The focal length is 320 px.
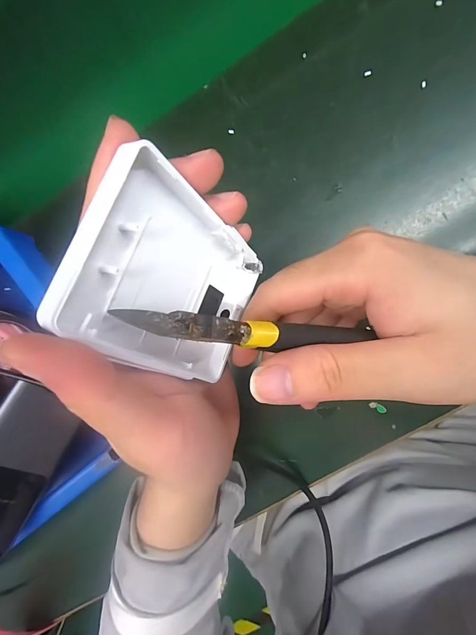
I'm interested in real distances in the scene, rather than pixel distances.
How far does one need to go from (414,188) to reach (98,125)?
1317mm

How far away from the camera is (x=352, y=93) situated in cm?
25.8

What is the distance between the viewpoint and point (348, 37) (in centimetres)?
25.4

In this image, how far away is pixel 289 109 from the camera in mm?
265

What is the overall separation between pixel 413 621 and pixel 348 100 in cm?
39.5

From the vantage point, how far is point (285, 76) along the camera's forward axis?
263 mm

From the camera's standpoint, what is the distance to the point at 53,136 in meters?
1.11

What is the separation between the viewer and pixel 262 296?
0.14 meters

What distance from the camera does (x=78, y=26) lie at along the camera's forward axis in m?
1.03

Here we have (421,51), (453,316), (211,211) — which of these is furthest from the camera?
(421,51)

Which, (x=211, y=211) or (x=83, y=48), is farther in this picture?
(x=83, y=48)

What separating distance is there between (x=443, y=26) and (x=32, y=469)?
1.428 feet

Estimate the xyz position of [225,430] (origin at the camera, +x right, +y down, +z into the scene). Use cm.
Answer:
(-0.6, 5.1, 14.6)

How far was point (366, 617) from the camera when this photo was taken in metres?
0.25

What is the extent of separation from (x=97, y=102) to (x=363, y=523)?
4.767 feet

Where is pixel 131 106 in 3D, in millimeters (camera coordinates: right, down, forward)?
(-395, -785, 1204)

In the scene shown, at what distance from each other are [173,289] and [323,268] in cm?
6.1

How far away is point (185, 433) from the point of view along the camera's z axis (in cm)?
11.6

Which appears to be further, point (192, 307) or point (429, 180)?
point (429, 180)

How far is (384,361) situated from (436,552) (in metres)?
0.27

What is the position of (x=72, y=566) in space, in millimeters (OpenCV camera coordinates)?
(-162, 244, 319)

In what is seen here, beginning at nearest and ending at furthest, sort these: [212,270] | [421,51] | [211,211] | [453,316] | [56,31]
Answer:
[453,316]
[211,211]
[212,270]
[421,51]
[56,31]
